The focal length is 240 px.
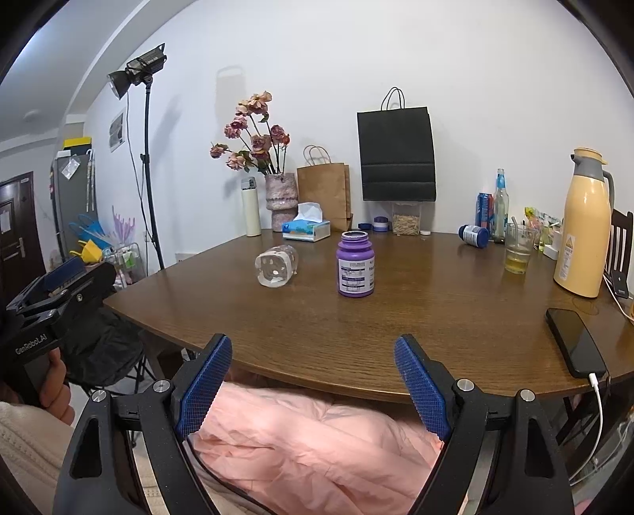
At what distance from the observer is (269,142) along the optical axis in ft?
2.60

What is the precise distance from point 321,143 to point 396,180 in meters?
0.36

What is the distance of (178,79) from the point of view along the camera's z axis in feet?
3.31

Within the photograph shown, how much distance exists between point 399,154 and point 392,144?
40 mm

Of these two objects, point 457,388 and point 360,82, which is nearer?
point 457,388

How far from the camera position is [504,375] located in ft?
0.58

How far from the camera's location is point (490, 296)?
0.34 m

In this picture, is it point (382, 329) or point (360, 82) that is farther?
point (360, 82)

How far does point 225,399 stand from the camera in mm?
235

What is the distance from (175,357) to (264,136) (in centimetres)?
77.4

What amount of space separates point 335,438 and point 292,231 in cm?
67.7

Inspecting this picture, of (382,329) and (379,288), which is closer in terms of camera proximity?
(382,329)

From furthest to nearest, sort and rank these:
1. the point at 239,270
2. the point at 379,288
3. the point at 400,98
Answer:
the point at 400,98 → the point at 239,270 → the point at 379,288

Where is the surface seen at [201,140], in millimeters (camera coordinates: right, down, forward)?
(-602, -694, 1094)

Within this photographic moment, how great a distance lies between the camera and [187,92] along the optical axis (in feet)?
3.35

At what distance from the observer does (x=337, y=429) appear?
197 mm

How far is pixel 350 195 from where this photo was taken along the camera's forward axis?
923mm

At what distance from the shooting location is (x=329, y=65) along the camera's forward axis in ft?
2.45

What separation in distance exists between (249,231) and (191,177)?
636 mm

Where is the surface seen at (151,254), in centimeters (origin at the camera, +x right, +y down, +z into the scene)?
(-122.8, -10.4, 156.9)

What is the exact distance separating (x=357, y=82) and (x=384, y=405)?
3.354ft

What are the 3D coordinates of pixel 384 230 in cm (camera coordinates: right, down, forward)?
(26.8, -14.2, 87.0)

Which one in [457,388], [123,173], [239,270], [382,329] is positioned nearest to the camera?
[457,388]
